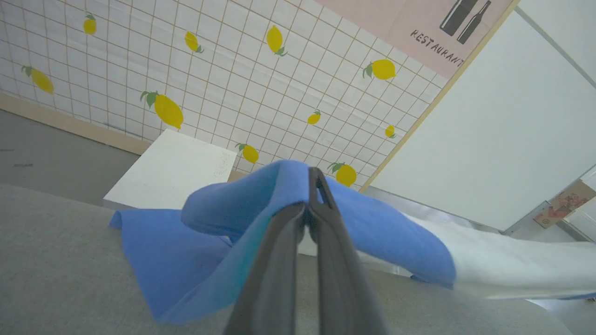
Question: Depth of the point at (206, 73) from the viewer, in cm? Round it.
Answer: approx. 59 cm

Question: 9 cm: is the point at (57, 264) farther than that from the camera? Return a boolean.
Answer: true

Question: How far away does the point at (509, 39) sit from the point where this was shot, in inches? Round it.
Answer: approx. 29 in

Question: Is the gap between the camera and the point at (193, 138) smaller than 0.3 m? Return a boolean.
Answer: false

